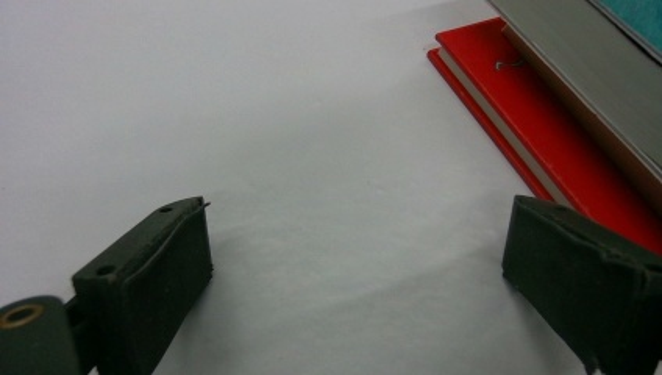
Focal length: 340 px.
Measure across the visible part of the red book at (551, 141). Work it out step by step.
True span ≈ 2.5 cm
Edges: (517, 169), (577, 122)
Apparent span = √((577 - 517)² + (169 - 122)²) = 76 px
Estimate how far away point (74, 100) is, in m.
0.13
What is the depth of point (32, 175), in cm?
11.1
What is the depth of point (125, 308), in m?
0.06
